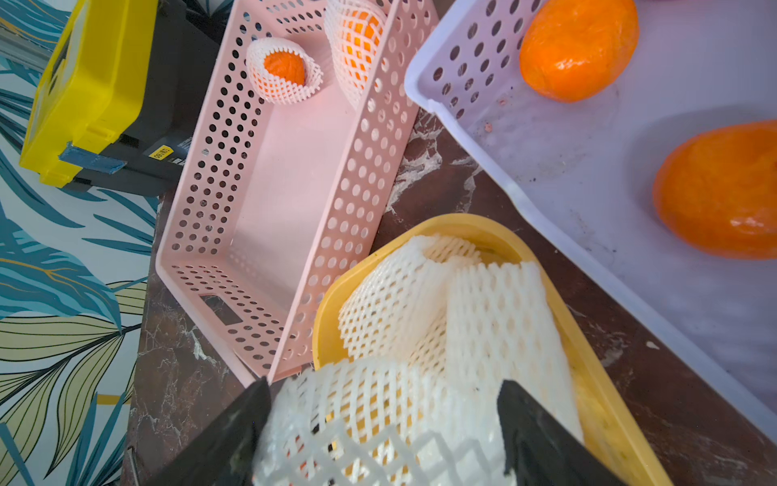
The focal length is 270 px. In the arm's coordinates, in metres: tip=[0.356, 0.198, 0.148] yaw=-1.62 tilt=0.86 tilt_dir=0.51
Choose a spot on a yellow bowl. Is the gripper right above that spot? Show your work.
Yellow bowl: at (616, 442)
Spot straight below the gripper: (475, 350)
Offset right in the image ≈ 0.070 m
Offset up in the image ≈ -0.024 m
Image right, in the arm's axes = (cos(yaw), sin(yaw)) = (cos(-1.62), sin(-1.62)) = (-0.049, -0.999)
Image up, in the arm's axes = (-sin(yaw), cos(yaw)) = (0.999, -0.049)
Move = offset right · image right + offset up · image up = 0.070 · (-0.049, -0.999) + (-0.024) · (0.999, -0.049) = (-0.027, -0.069) m
Goal = tip + move = (0.356, 0.198) + (-0.027, -0.069) = (0.329, 0.129) m
Length of the move = √((-0.027)² + (-0.069)²) = 0.074 m
Lined up (within 0.02 m)? 0.074 ≥ 0.02, so no
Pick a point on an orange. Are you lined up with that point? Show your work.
Orange: at (581, 37)
Spot straight below the gripper: (475, 350)
Offset right in the image ≈ 0.085 m
Offset up in the image ≈ 0.171 m
Image right, in the arm's axes = (cos(yaw), sin(yaw)) = (cos(-1.62), sin(-1.62)) = (-0.049, -0.999)
Image up, in the arm's axes = (-sin(yaw), cos(yaw)) = (0.999, -0.049)
Move = offset right · image right + offset up · image up = 0.085 · (-0.049, -0.999) + 0.171 · (0.999, -0.049) = (0.167, -0.093) m
Goal = tip + move = (0.356, 0.198) + (0.167, -0.093) = (0.523, 0.105) m
Length of the move = √(0.167² + (-0.093)²) = 0.191 m
Lined up (within 0.02 m)? 0.191 ≥ 0.02, so no
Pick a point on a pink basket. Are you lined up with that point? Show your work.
Pink basket: at (289, 173)
Spot straight below the gripper: (475, 350)
Offset right in the image ≈ -0.217 m
Offset up in the image ≈ 0.186 m
Image right, in the arm's axes = (cos(yaw), sin(yaw)) = (cos(-1.62), sin(-1.62)) = (-0.049, -0.999)
Image up, in the arm's axes = (-sin(yaw), cos(yaw)) = (0.999, -0.049)
Move = offset right · image right + offset up · image up = -0.217 · (-0.049, -0.999) + 0.186 · (0.999, -0.049) = (0.196, 0.208) m
Goal = tip + move = (0.356, 0.198) + (0.196, 0.208) = (0.552, 0.406) m
Length of the move = √(0.196² + 0.208²) = 0.286 m
Lined up (within 0.02 m)? 0.286 ≥ 0.02, so no
